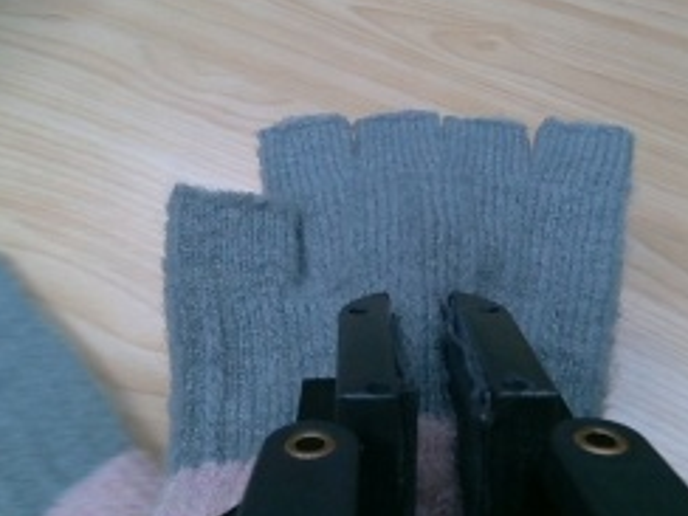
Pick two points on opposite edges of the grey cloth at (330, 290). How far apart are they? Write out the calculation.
Physical size ≈ 10.8 cm
Endpoints: (167, 293), (618, 285)
Size in pixels = √((618 − 167)² + (293 − 285)²) = 451 px
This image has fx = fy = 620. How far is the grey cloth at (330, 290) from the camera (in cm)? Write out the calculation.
Depth = focal length × physical size ÷ size in pixels = 620 × 10.8 ÷ 451 = 14.8 cm
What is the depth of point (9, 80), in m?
0.258
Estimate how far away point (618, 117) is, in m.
0.232
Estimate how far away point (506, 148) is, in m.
0.165
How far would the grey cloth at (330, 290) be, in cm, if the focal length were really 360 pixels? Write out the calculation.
Depth = focal length × physical size ÷ size in pixels = 360 × 10.8 ÷ 451 = 8.6 cm
